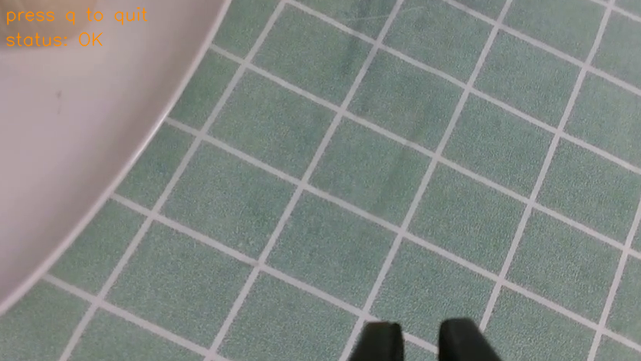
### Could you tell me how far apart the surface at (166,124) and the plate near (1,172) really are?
6.7 centimetres

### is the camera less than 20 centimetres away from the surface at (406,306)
no

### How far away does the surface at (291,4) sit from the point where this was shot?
34.2 centimetres

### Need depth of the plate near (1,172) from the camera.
29.5 centimetres

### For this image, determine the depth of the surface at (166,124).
31.7 centimetres

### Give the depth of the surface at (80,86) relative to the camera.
31.1 centimetres

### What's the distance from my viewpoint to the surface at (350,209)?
30.9 centimetres

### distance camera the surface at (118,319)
28.9 centimetres

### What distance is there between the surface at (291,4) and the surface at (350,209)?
10.7 centimetres

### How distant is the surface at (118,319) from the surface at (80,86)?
10.1 centimetres

